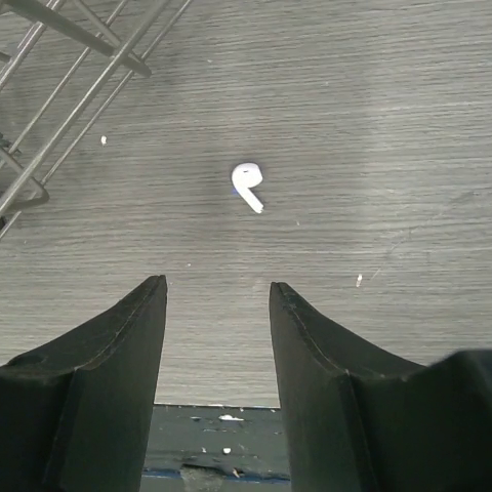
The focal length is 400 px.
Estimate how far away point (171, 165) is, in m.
0.252
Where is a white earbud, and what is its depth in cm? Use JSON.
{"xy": [246, 174], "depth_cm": 24.2}
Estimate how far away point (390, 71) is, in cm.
22.5
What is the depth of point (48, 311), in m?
0.286
